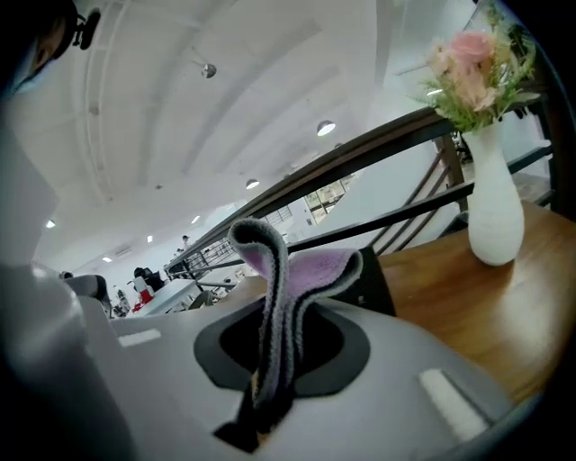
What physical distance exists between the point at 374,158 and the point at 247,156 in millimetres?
6108

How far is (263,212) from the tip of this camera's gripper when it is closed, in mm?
490

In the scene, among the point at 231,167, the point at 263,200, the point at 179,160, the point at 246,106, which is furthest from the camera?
the point at 231,167

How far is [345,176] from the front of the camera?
0.390m

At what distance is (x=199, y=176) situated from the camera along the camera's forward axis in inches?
208.24

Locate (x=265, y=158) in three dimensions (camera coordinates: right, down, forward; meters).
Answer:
(-0.947, -3.185, 5.792)

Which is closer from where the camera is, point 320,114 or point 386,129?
point 386,129

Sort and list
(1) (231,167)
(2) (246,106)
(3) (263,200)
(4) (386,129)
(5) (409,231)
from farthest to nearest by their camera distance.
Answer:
(1) (231,167) > (2) (246,106) > (5) (409,231) > (3) (263,200) > (4) (386,129)

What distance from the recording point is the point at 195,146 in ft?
12.105

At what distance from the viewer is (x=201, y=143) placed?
371.4cm

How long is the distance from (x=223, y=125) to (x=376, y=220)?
4926mm

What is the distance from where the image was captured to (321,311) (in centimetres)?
7.2

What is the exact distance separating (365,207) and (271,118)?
4296mm

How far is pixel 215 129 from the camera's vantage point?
11.282 ft

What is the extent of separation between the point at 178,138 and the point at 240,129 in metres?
2.003

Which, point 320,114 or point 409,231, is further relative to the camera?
point 320,114

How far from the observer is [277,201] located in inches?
20.42

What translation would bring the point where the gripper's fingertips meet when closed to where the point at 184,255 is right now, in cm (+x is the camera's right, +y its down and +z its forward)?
(-116.3, 26.7, 125.0)

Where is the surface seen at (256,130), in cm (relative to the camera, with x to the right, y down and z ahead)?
(-105.1, -345.5, 416.5)

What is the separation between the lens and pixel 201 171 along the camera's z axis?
5.114 meters

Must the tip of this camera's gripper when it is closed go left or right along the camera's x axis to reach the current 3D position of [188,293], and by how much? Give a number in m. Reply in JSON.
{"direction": "left", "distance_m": 0.964}

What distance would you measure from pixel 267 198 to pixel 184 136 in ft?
15.216

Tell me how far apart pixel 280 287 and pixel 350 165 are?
40.9 centimetres

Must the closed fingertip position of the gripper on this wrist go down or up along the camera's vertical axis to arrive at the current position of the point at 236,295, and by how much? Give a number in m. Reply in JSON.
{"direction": "down", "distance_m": 0.225}

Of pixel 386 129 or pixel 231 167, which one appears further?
pixel 231 167

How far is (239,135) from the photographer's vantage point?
4.154 m

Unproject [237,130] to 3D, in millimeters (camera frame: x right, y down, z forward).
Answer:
(-1631, -3278, 3861)
